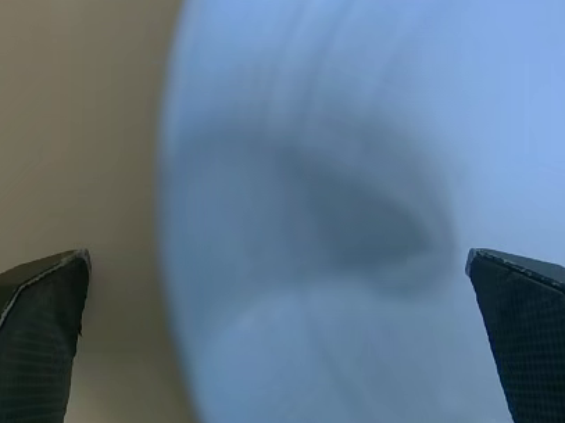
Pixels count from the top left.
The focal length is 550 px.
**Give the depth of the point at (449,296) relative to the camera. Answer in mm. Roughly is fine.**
108

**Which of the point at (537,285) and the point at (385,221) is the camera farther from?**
point at (385,221)

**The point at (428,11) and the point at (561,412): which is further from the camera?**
point at (428,11)

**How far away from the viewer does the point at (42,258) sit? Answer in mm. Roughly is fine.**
83

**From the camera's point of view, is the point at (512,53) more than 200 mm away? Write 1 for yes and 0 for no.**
0

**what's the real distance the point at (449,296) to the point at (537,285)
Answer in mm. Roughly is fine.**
25

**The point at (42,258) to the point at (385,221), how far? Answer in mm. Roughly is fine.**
61

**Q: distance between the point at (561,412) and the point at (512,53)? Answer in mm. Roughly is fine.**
69

